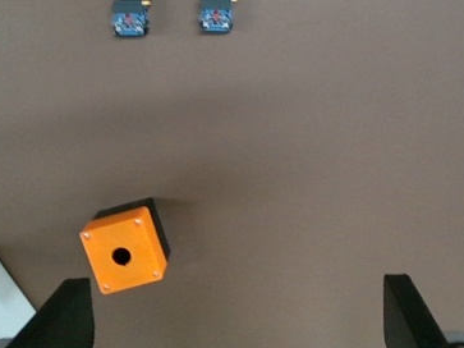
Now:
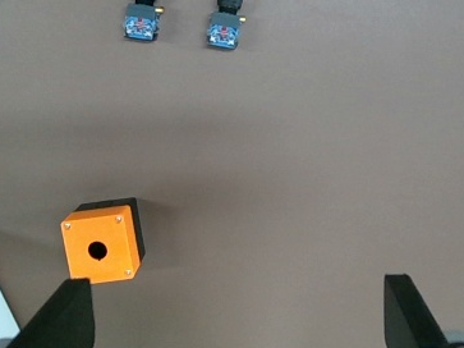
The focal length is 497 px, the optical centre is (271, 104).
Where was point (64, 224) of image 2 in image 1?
[83, 234]
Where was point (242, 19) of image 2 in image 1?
[233, 0]
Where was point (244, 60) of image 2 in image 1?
[242, 42]
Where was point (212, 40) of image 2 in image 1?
[206, 25]
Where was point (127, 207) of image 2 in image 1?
[144, 209]
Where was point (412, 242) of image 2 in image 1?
[439, 203]
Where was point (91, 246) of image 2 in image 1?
[114, 253]
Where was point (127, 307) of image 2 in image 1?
[161, 306]
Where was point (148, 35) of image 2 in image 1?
[139, 30]
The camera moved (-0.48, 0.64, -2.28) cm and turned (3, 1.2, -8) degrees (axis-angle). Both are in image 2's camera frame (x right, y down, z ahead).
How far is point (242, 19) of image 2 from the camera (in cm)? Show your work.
Match in image 1: (233, 0)
Lens distortion: small
Without the rotation = (233, 0) rotated by (-3, -1.2, 8) degrees = (236, 22)
Parallax in x = 236 − 242 = -6 px, too small to triangulate
Depth ≈ 57.8 cm
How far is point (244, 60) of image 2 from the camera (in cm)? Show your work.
Match in image 1: (242, 42)
Lens distortion: small
Without the rotation = (242, 42) rotated by (-3, -1.2, 8) degrees = (239, 64)
Parallax in x = 239 − 244 = -5 px, too small to triangulate
Depth ≈ 60.2 cm
